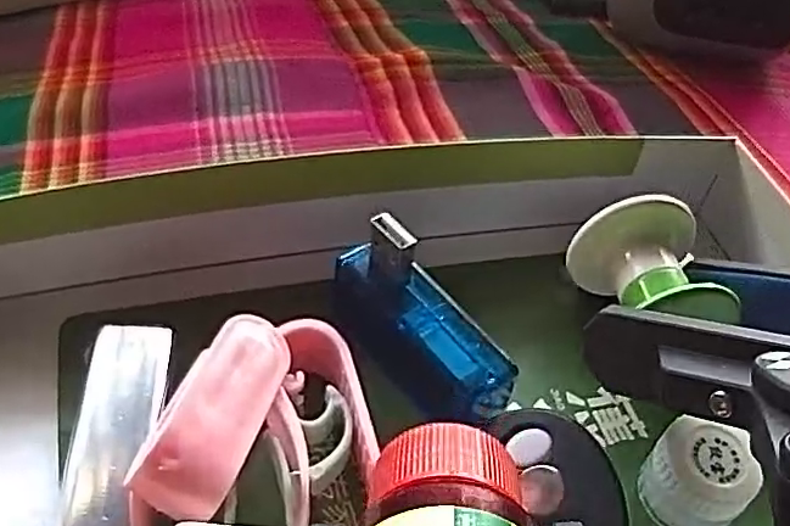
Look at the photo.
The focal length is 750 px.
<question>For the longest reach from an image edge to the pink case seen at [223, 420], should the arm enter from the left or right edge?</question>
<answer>right</answer>
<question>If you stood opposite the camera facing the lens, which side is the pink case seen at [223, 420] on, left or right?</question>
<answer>right</answer>
